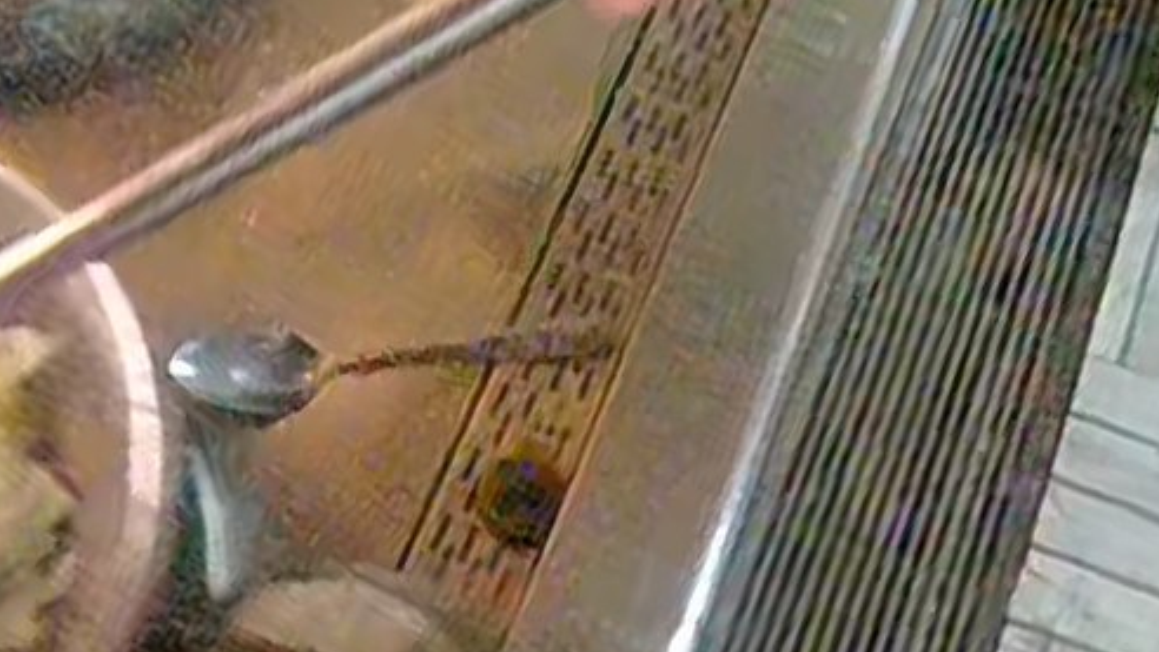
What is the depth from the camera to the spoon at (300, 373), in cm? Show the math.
Edges: (166, 362), (610, 356)
Actual size parallel to the image plane ≈ 20.5 cm
Apparent size = √((610 - 166)² + (362 - 356)²) = 444 px
Focal length ≈ 1480 px
Distance from the camera = focal length · actual size / apparent size = 1480 · 20.5 / 444 = 68.3 cm
